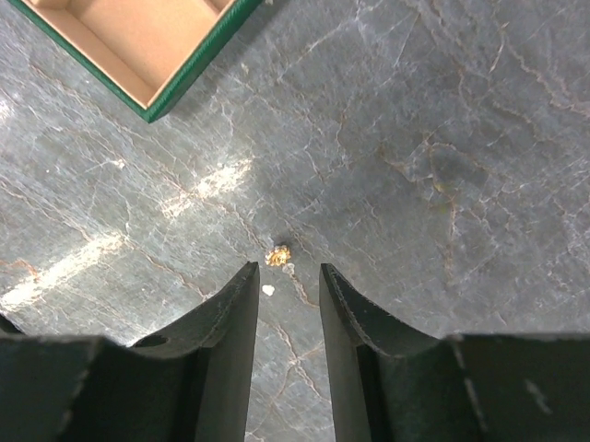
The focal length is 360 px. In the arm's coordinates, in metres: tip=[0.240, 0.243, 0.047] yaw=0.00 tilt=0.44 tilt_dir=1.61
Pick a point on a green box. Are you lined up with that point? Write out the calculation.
Green box: pixel (146, 48)
Going straight down, the gripper lands at: (290, 233)
Error right in the image ≈ -0.055 m
Error up in the image ≈ 0.085 m
Image right, in the arm's axes = (cos(yaw), sin(yaw)) = (cos(0.00), sin(0.00)) = (1.000, 0.000)
Image up, in the arm's axes = (-sin(yaw), cos(yaw)) = (0.000, 1.000)
Move = error right × image right + error up × image up = -0.055 × (1.000, 0.000) + 0.085 × (0.000, 1.000) = (-0.055, 0.085) m
New position = tip + move = (0.240, 0.243) + (-0.055, 0.085) = (0.185, 0.328) m
Distance to move = √((-0.055)² + 0.085²) = 0.101 m
Lined up (within 0.02 m)? 0.101 ≥ 0.02, so no
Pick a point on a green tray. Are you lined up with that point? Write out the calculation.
Green tray: pixel (234, 17)
Going straight down, the gripper lands at: (290, 233)
Error right in the image ≈ -0.018 m
Error up in the image ≈ 0.093 m
Image right, in the arm's axes = (cos(yaw), sin(yaw)) = (cos(0.00), sin(0.00)) = (1.000, 0.000)
Image up, in the arm's axes = (-sin(yaw), cos(yaw)) = (0.000, 1.000)
Move = error right × image right + error up × image up = -0.018 × (1.000, 0.000) + 0.093 × (0.000, 1.000) = (-0.018, 0.093) m
New position = tip + move = (0.240, 0.243) + (-0.018, 0.093) = (0.222, 0.336) m
Distance to move = √((-0.018)² + 0.093²) = 0.095 m
Lined up (within 0.02 m)? 0.095 ≥ 0.02, so no
